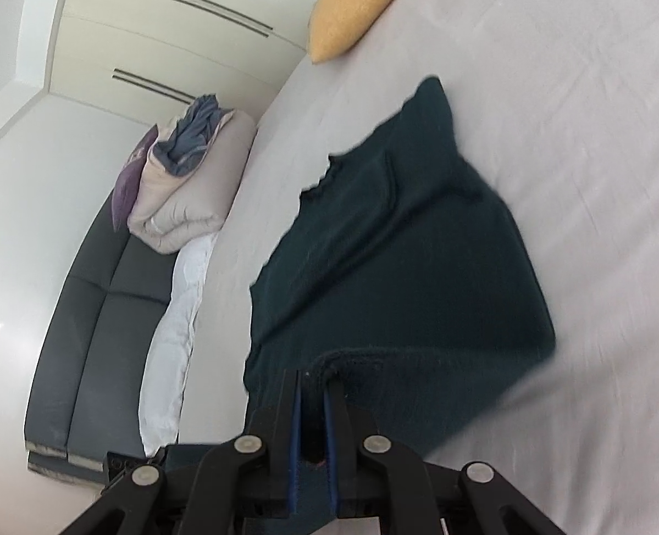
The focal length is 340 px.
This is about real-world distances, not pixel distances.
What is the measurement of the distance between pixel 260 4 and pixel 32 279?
2219 mm

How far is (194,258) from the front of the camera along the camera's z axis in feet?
4.570

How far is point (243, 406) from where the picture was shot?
0.525 m

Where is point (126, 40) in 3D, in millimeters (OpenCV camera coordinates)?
(-1437, -1703, 1729)

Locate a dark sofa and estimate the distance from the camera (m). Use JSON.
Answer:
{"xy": [100, 317], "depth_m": 1.357}

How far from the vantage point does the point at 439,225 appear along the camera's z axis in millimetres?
273

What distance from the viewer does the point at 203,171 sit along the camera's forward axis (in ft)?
4.330

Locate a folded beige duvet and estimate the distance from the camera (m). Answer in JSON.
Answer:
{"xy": [188, 185], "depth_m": 1.298}

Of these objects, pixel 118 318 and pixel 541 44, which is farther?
pixel 118 318

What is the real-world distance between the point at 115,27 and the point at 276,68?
1.300 metres

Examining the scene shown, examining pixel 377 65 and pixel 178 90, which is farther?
pixel 178 90

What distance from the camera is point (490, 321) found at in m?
0.205

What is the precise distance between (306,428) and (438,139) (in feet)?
0.917

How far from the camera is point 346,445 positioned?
75mm

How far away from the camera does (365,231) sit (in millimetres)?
354

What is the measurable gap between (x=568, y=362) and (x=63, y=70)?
3253 mm

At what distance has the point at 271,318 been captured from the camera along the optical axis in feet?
1.633

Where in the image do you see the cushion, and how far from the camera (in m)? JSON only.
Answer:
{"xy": [359, 4], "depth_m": 0.597}

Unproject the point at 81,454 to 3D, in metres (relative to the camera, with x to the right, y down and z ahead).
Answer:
(-1.100, 0.823, 1.031)

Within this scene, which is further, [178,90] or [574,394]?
[178,90]

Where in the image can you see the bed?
[612, 158]

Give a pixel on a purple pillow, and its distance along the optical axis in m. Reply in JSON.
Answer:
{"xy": [128, 180], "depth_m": 1.256}
